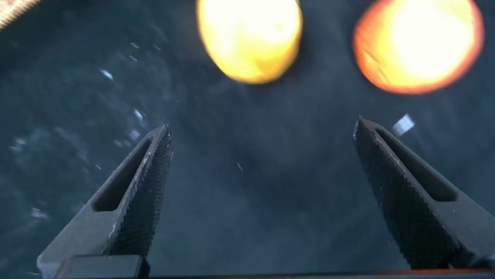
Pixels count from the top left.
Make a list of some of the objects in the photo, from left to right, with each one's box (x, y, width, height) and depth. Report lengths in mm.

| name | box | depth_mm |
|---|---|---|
| yellow lemon | [196, 0, 106, 84] | 141 |
| yellow lemon | [353, 0, 130, 94] | 170 |

